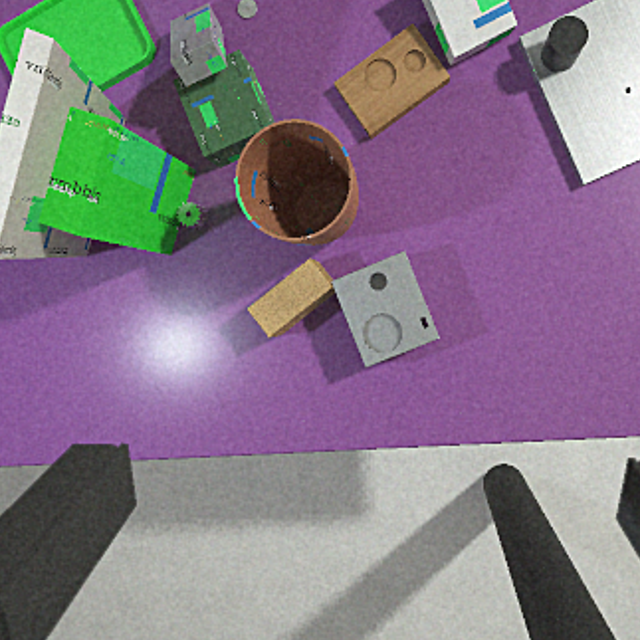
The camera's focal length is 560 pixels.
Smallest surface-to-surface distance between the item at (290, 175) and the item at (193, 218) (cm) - 8.2 cm
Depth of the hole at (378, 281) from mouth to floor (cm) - 1.9 cm
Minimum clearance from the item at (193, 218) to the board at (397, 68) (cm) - 17.5 cm
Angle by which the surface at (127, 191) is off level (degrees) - 90 deg
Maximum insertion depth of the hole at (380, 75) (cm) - 0.4 cm
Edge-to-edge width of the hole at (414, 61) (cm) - 2.1 cm
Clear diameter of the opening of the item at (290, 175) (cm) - 8.7 cm
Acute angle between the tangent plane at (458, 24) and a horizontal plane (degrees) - 12 deg
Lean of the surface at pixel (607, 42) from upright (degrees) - 90 deg
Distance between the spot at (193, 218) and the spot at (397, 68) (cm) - 24.3 cm
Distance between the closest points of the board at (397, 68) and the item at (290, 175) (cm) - 4.9 cm
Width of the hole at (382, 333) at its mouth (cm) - 3.6 cm
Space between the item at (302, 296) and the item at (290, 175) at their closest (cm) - 1.2 cm
